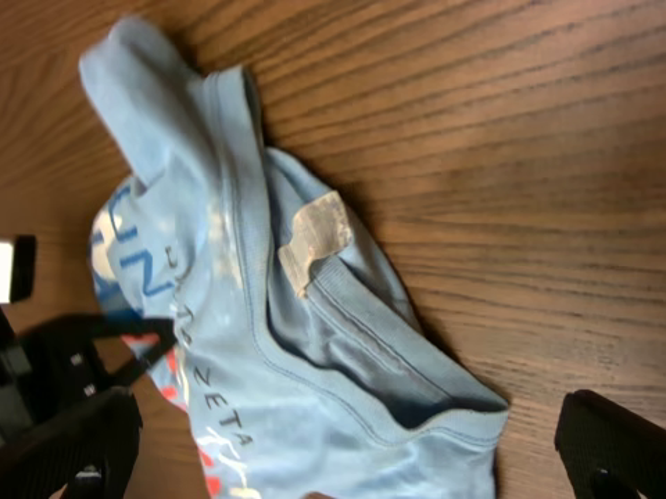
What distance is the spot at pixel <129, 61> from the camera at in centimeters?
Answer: About 21.9 cm
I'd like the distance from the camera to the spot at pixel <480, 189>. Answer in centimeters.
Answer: About 18.5 cm
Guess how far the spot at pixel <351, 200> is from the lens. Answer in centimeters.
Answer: About 21.9 cm
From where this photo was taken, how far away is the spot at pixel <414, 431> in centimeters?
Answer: About 22.0 cm
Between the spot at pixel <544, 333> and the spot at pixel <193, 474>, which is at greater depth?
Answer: The spot at pixel <193, 474>
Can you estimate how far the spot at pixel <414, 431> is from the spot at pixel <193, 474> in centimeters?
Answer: About 26.5 cm
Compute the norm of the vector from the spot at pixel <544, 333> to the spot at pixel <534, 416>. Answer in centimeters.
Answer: About 4.5 cm
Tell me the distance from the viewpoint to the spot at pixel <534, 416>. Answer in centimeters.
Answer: About 20.6 cm
